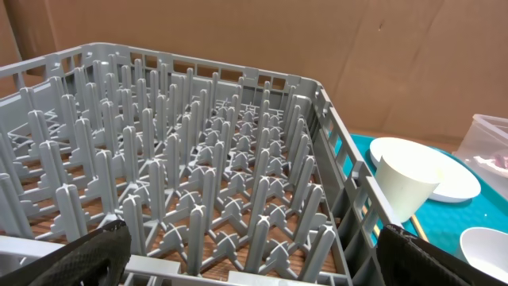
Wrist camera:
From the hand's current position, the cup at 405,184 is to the right.
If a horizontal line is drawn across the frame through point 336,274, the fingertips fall above it.
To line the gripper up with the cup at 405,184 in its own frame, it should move 182 mm right and 108 mm down.
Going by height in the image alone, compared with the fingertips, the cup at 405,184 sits higher.
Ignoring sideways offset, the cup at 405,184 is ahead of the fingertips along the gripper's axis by 185 mm.
